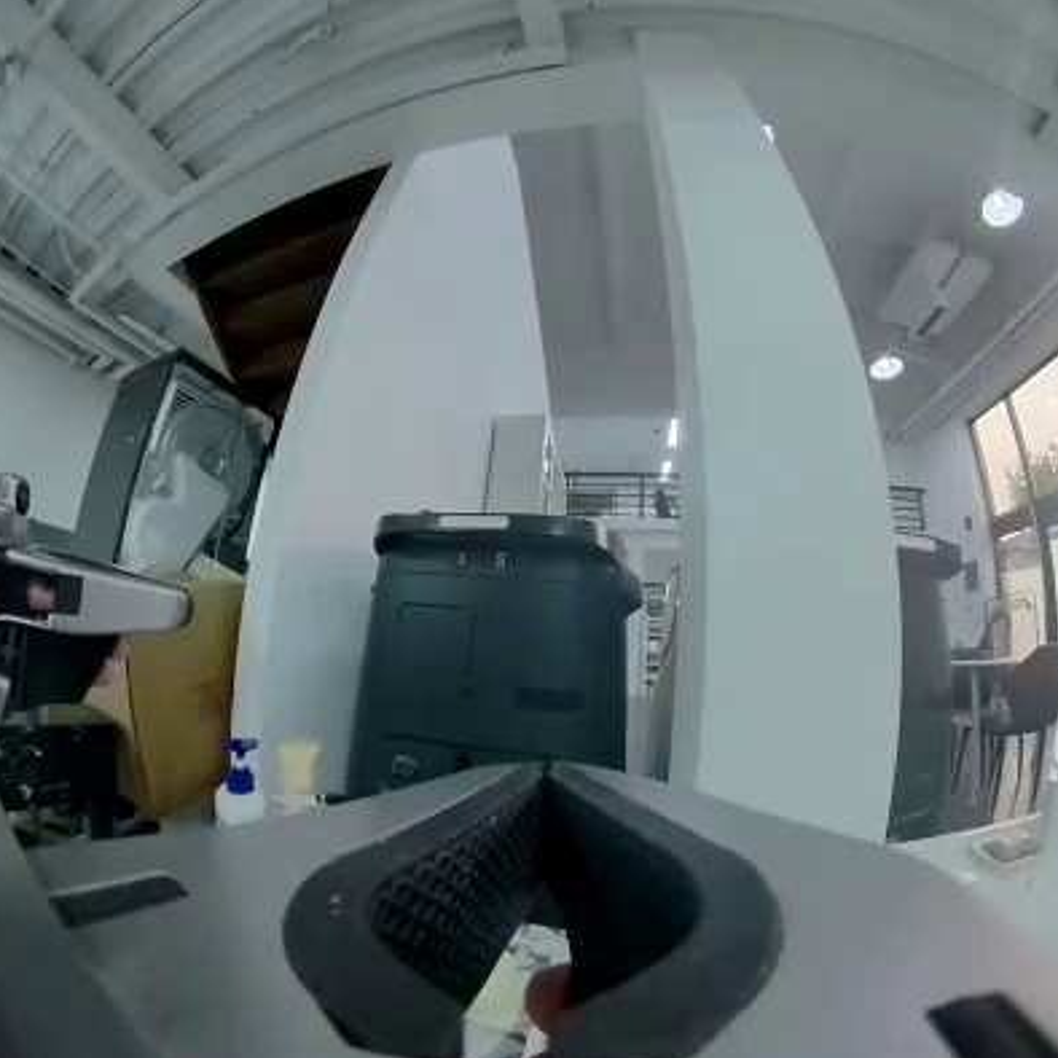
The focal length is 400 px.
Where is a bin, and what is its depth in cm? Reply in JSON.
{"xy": [487, 648], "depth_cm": 73.3}
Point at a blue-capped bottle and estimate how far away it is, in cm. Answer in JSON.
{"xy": [237, 780], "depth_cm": 35.1}
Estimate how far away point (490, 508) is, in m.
1.985
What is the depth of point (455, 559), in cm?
77.8
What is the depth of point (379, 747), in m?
0.730
